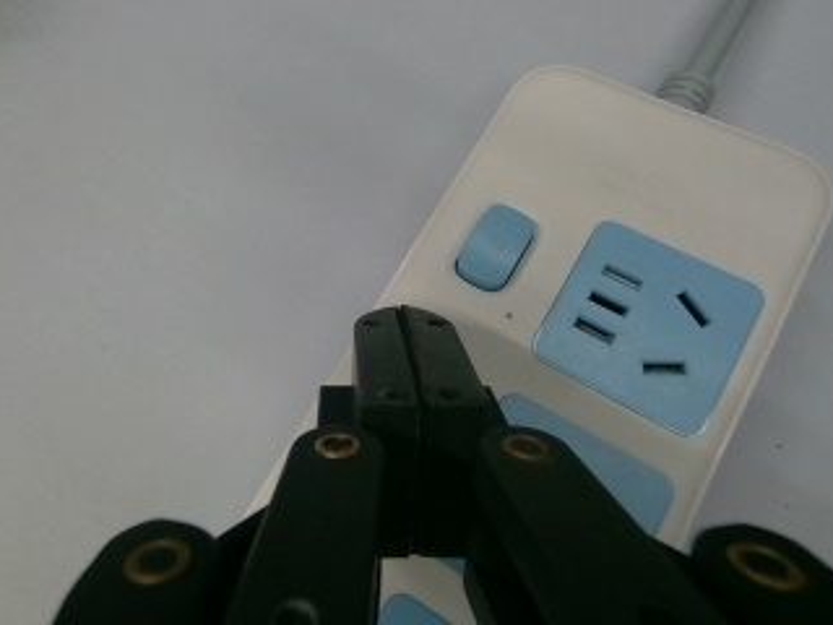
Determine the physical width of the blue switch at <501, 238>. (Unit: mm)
11 mm.
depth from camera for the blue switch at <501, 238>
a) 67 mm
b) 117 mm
b)
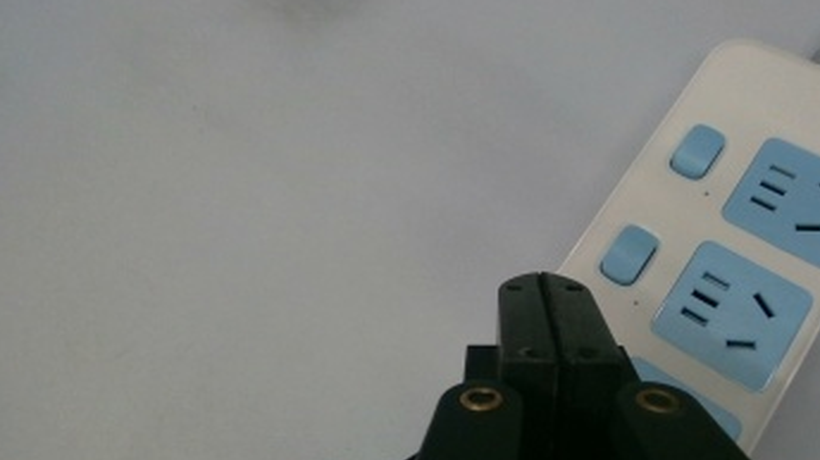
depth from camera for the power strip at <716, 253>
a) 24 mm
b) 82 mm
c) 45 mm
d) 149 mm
d)
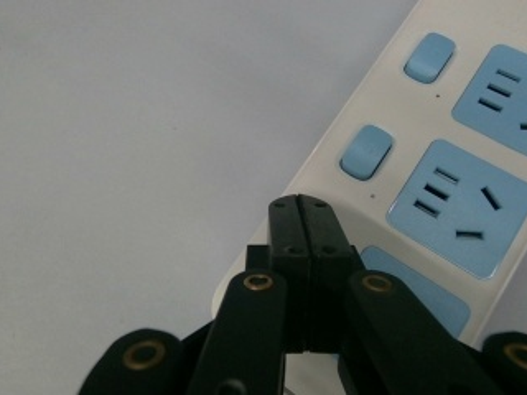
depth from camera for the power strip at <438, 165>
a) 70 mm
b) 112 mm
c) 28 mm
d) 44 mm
b)
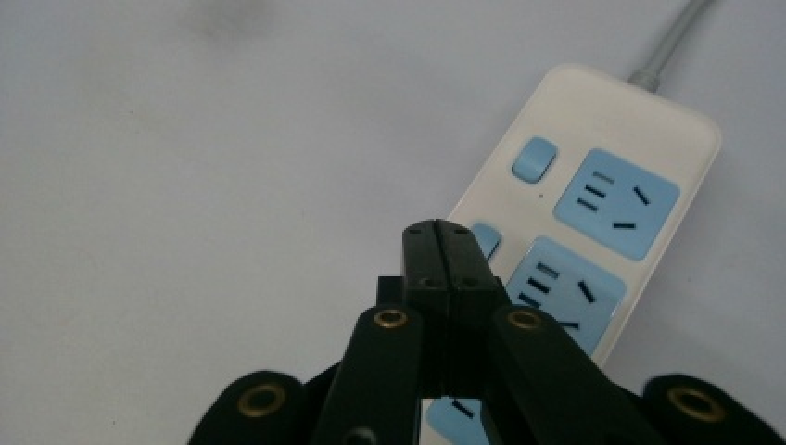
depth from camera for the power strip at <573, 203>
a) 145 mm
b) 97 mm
a)
